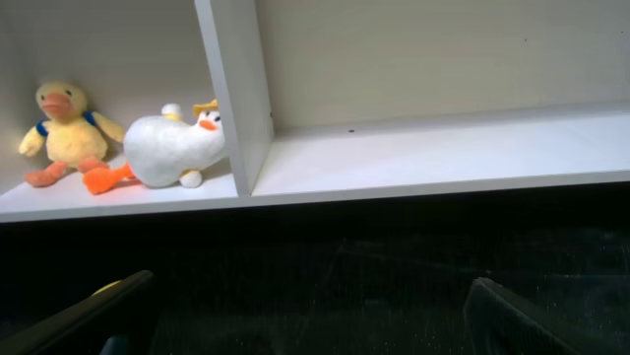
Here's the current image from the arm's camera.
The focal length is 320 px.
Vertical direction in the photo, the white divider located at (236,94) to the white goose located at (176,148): down.
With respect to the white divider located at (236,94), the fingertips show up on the right side of the frame.
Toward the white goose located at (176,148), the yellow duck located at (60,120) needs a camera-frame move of 173 millimetres to the right, 41 millimetres down and 69 millimetres back.
